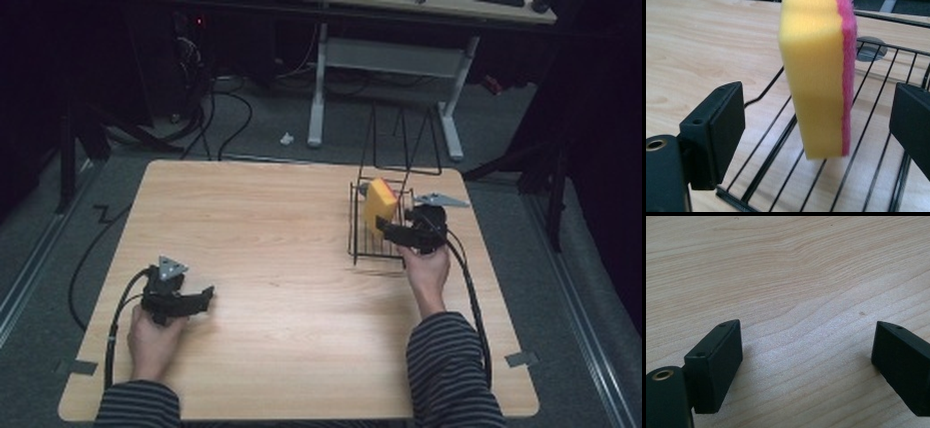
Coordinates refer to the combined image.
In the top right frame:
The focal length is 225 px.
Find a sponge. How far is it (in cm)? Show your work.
Pixel: (819, 63)
Opposite edges: (783, 62), (853, 62)
Size in the image = 853 - 783 = 70 px
Actual size: about 2.9 cm
Depth = focal length * actual size / size in the image = 225 * 2.9 / 70 = 9.3 cm
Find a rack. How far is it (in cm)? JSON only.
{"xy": [910, 23], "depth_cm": 22.4}
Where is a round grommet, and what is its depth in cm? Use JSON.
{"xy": [869, 51], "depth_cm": 27.7}
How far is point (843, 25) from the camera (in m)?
0.08
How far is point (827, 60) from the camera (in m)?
0.09
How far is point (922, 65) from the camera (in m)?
0.25
